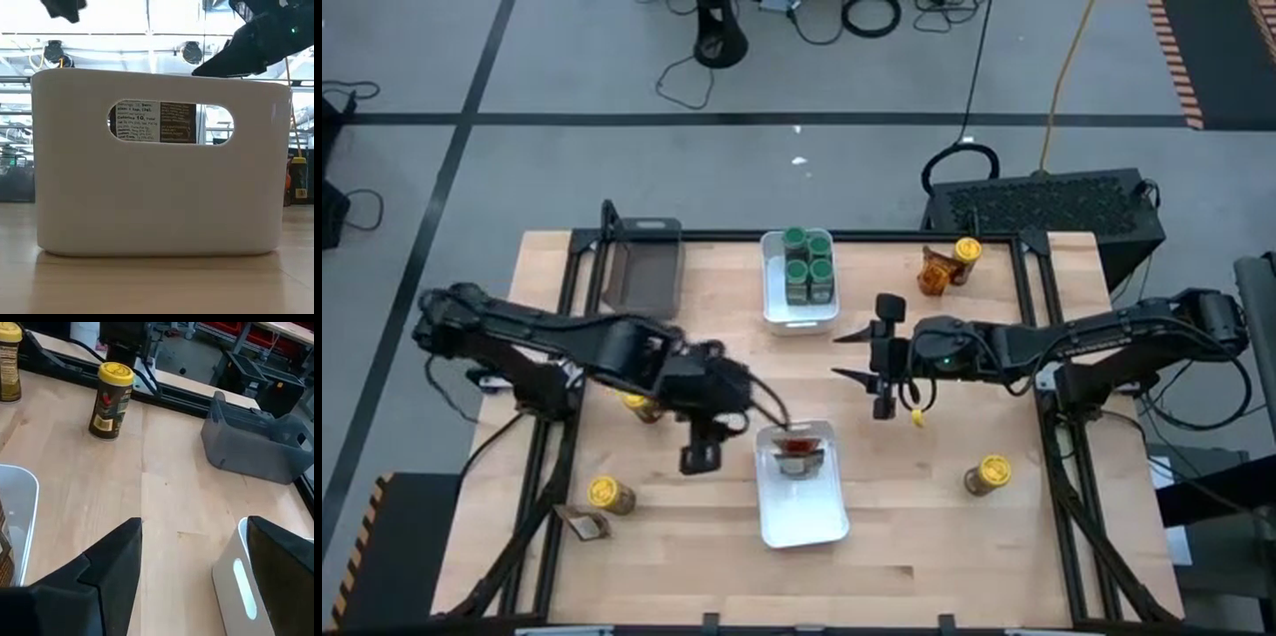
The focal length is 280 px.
Query: What's the depth to the point at (298, 509)? No need to be exact.
Result: 19 in
Query: What's the distance from my viewpoint to the point at (266, 600)? No need to be exact.
Result: 3 in
Query: How far apart, point to point, are the bench at (172, 496) and the point at (283, 555)? No need to be exact.
Result: 13 in
Query: Depth check: which is nearer the camera, the bench at (172, 496) or the point at (308, 365)?
Result: the bench at (172, 496)
